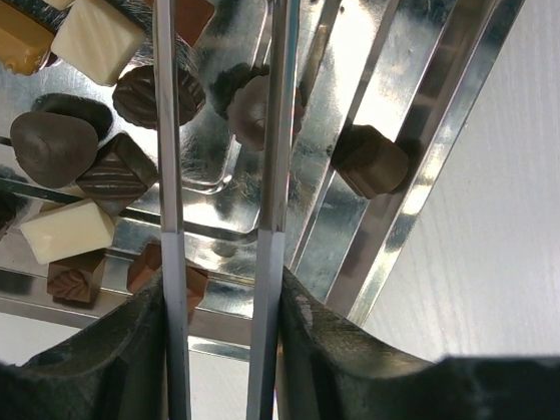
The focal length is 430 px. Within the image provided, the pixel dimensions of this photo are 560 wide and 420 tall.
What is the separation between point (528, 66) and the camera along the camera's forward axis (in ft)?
0.625

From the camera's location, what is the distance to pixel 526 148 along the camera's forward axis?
0.206m

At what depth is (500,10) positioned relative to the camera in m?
0.169

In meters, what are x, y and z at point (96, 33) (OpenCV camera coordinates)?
(-0.065, -0.063, 0.148)

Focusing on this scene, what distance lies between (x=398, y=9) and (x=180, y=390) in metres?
0.157

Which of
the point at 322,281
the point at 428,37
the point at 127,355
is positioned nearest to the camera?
the point at 127,355

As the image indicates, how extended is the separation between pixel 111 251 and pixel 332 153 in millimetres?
114

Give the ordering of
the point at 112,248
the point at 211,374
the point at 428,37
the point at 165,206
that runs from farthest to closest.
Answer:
the point at 211,374 → the point at 112,248 → the point at 428,37 → the point at 165,206

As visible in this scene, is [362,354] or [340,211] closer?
[362,354]

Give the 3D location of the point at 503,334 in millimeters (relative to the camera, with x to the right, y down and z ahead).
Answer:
(122, 69, 253)

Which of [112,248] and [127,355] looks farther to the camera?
[112,248]

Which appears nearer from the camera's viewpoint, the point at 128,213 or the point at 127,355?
the point at 127,355

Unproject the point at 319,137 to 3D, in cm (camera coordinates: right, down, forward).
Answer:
(1.6, -3.1, 19.2)

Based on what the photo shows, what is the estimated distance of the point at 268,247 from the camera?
0.367 feet

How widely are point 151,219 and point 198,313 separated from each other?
58 mm

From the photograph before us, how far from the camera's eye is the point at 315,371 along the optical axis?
65mm

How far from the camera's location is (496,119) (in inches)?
7.82

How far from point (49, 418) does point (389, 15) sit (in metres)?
0.178

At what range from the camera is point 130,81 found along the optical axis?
0.159 m

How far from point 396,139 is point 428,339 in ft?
0.391

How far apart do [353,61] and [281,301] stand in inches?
4.46

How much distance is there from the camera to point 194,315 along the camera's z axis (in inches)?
8.71

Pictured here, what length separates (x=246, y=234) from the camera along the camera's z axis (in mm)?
208
